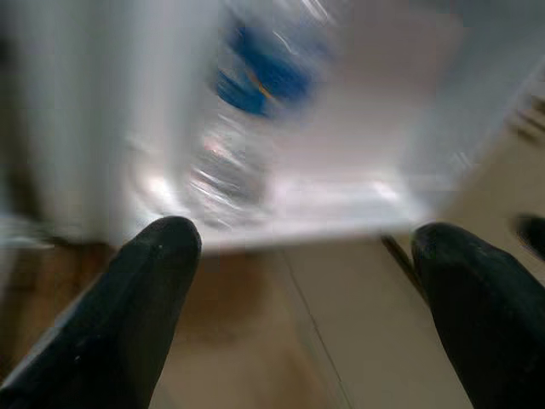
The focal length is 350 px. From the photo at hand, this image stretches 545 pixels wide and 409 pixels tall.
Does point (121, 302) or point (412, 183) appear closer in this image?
point (121, 302)

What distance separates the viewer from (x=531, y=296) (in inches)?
2.47

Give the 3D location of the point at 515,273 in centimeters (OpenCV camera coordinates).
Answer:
(4.7, 1.4, 6.8)

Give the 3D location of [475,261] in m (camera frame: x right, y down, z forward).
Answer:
(0.043, 0.012, 0.074)

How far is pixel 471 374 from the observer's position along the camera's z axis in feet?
0.237

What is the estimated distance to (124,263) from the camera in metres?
0.068

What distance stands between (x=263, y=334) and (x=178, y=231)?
2.897ft

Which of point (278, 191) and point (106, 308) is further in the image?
point (278, 191)

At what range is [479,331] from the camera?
0.070 metres

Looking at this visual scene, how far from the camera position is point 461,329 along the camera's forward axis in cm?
7.5

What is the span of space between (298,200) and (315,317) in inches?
28.13

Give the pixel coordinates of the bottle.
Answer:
(248, 128)

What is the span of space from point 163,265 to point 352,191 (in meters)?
0.302

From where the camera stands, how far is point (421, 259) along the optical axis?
9.2cm

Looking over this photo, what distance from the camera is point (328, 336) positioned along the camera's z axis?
3.072ft

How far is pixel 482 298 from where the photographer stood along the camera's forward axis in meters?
0.069

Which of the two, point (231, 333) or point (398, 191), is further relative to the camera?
point (231, 333)

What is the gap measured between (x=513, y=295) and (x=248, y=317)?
0.906 metres
